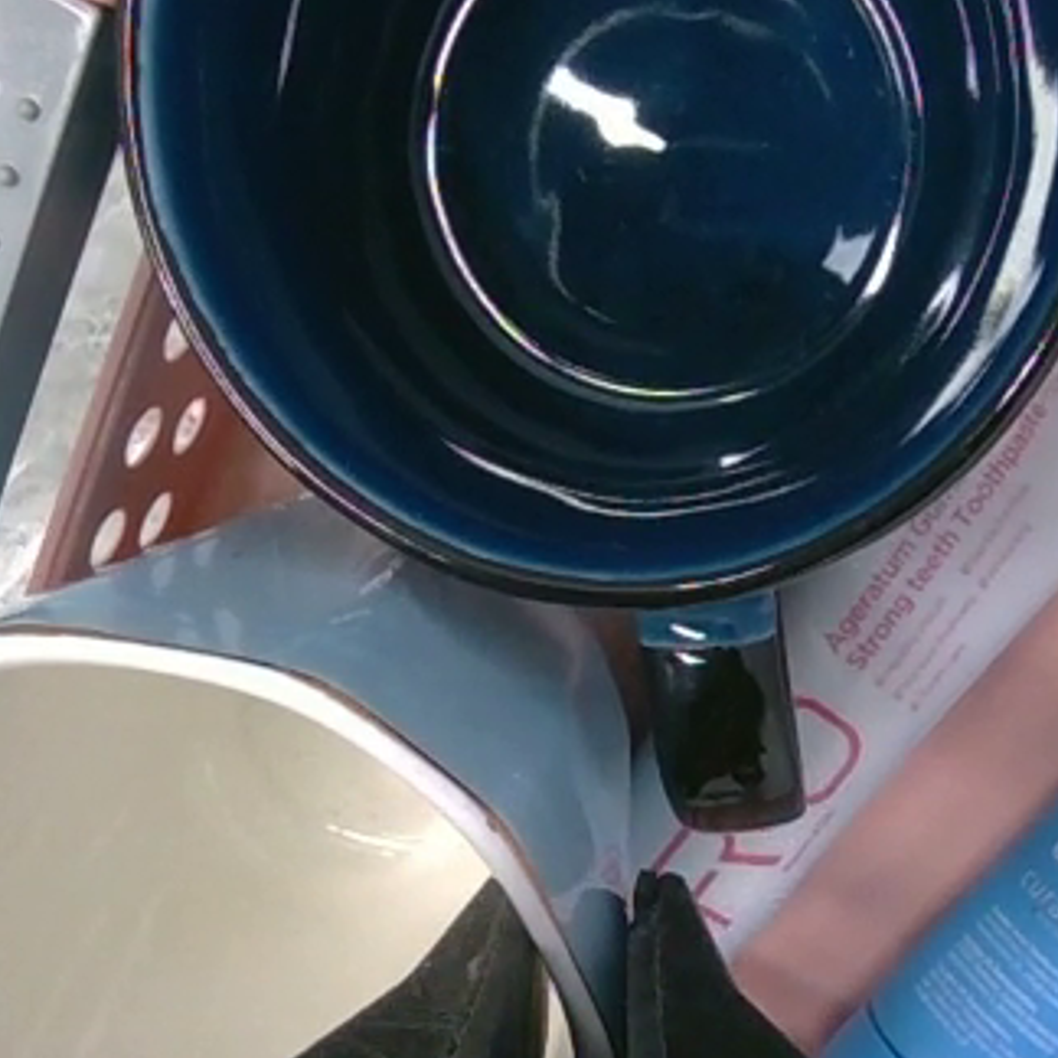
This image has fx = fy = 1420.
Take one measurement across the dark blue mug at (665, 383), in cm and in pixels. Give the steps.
Actual size ≈ 7.5 cm
Edges: (223, 383), (1033, 383)
Size in pixels = 1033 - 223 = 810 px
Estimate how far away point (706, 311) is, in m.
0.160
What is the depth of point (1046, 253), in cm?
12.6
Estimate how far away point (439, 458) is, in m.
0.143
